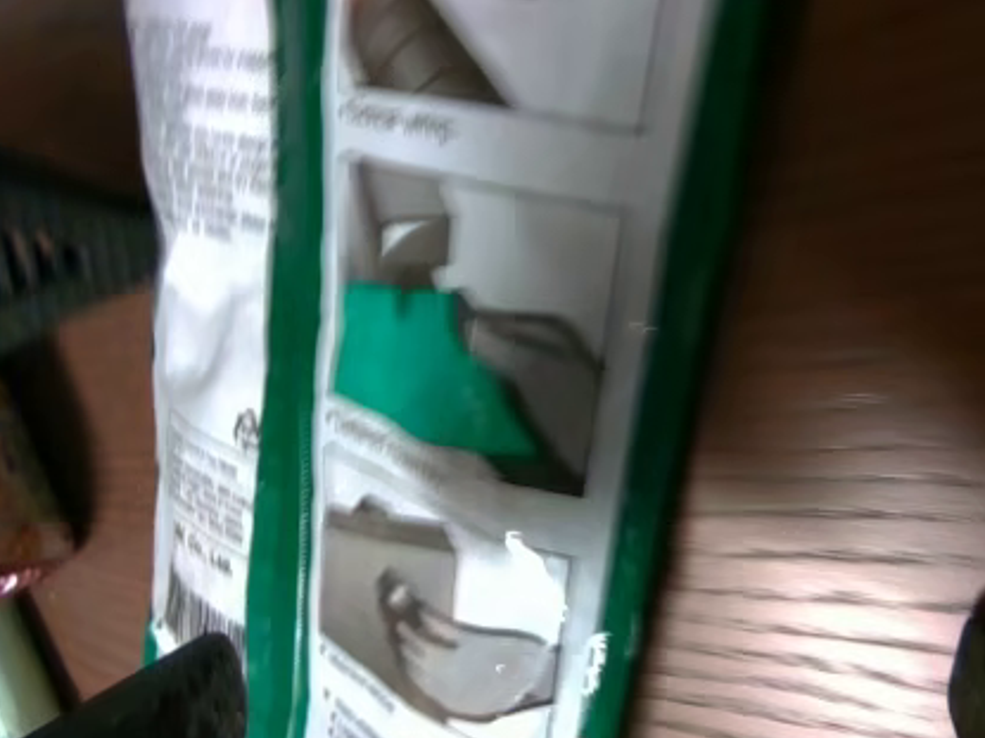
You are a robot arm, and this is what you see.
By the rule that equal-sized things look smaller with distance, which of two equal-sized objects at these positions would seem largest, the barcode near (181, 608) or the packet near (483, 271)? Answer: The packet.
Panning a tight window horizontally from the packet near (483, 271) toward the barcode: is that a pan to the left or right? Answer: Left.
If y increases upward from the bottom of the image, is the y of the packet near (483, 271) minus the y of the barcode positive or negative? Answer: Positive.
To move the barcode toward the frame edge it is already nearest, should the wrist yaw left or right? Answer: Right.
